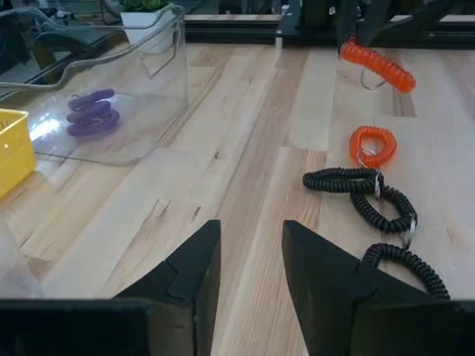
[request] How big is the sideways gap from the hand to the black coil at (382, 251), and which way?
[reply] 0.096 m right, approximately.
[request] How big is the sideways gap from the hand to the orange-red spring keychain at (371, 161), and which way?
[reply] 0.122 m right, approximately.
[request] By how much should the gripper move forward to bring its tips level with the orange-red spring keychain at (371, 161)?
[reply] The orange-red spring keychain at (371, 161): 0.182 m.
[request] In the wrist-mounted camera's picture, how far above or below the tool's aim does the black coil at (382, 251) appear?
[reply] I'd say 0.063 m down.
[request] How far away along the pointing direction is the black coil at (382, 251) from the gripper fingertips?
[reply] About 0.090 m along the axis.
